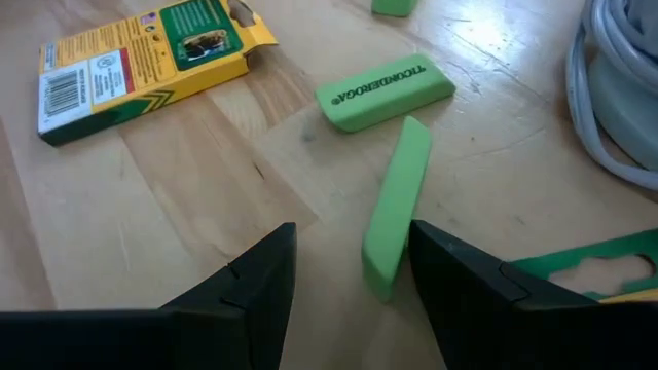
- From where this photo was taken, how far away is the green eraser at (405, 83)?
- 13.5 centimeters.
- length the green eraser at (405, 83) please
- 5.0 centimeters.
